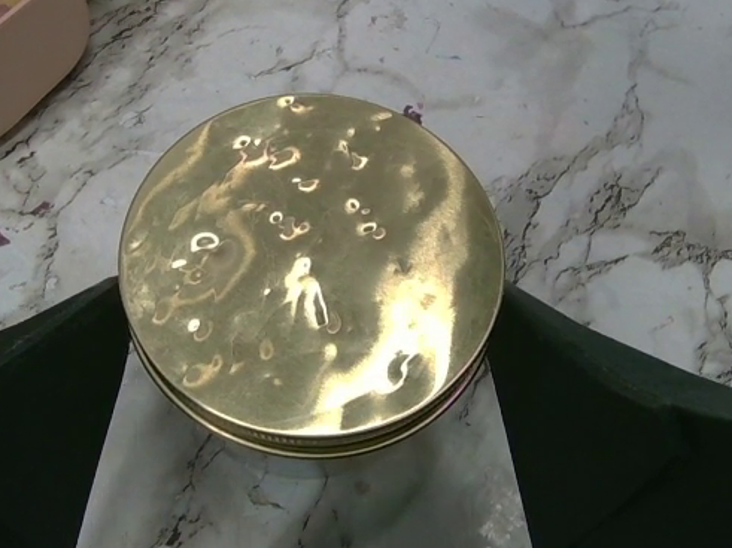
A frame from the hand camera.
**Could you tell me how far to the left or right the gold lid is from the fingers? In centimetres, please. Return JSON. Count right as positive.**
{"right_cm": 0.3}

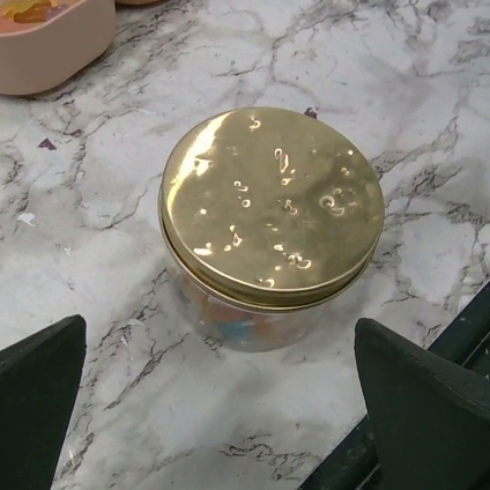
**Could you tell me how far to the left or right the gold lid is from the fingers? In centimetres, please. Return JSON. Use signs: + is right.**
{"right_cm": 1.9}

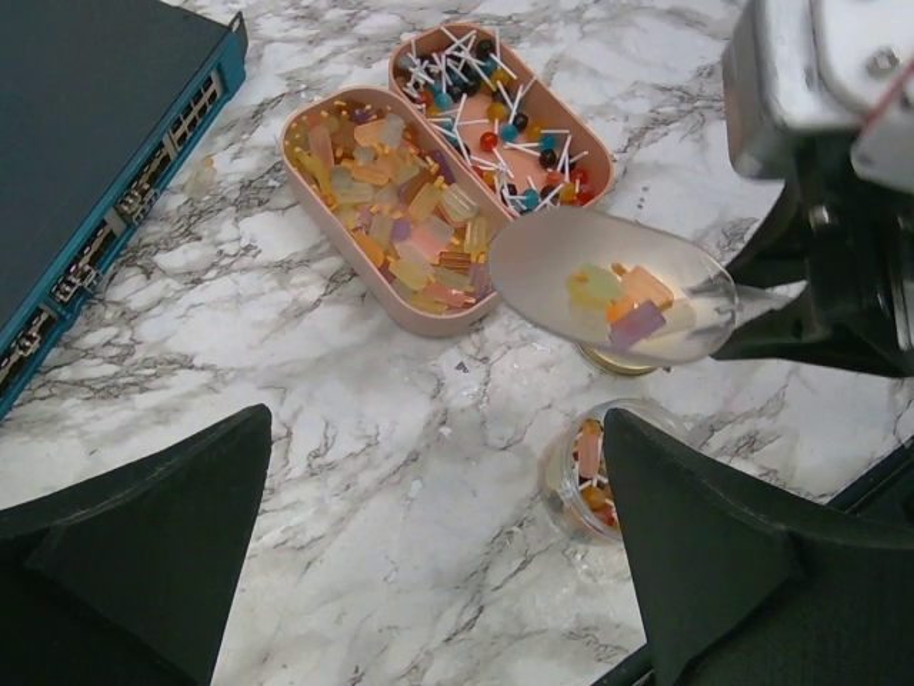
**Could you tell me how far to the left or right the jar is from the fingers? In centimetres, please. Return JSON. Positive means right.**
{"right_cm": 7.5}

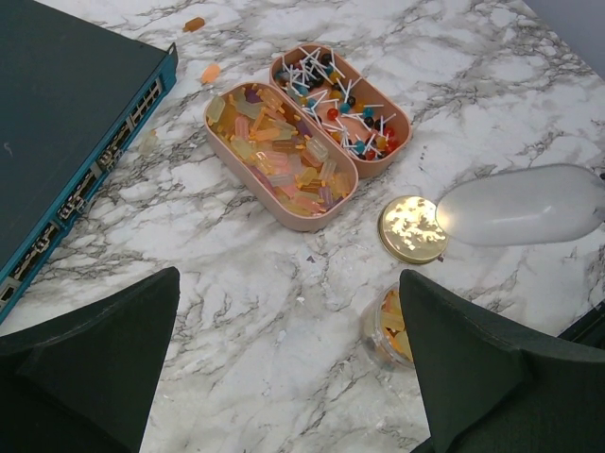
**Could you tell me how far to the left or right the gold lid is from the fingers? In centimetres, please. Return JSON. Count right as positive.**
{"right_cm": 12.9}

